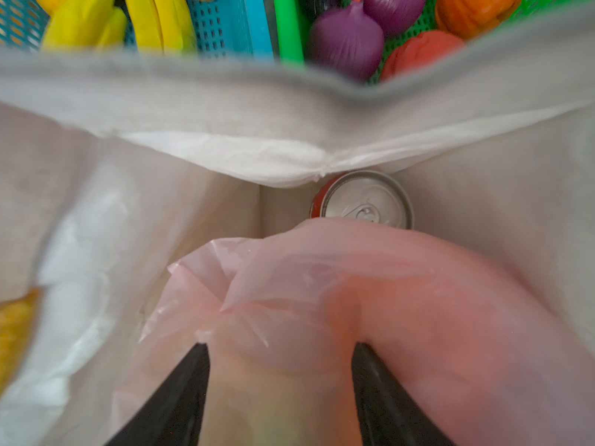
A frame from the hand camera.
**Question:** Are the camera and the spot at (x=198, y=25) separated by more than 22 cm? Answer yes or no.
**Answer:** Yes.

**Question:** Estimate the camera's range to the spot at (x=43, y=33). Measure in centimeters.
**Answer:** 24.9 cm.

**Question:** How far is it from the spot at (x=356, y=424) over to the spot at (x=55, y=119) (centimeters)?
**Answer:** 11.4 cm.

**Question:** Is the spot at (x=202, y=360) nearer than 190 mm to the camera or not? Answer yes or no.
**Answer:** Yes.

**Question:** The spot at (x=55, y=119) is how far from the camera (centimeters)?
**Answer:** 5.1 cm.

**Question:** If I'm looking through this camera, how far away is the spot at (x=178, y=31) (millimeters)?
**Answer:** 255 mm.

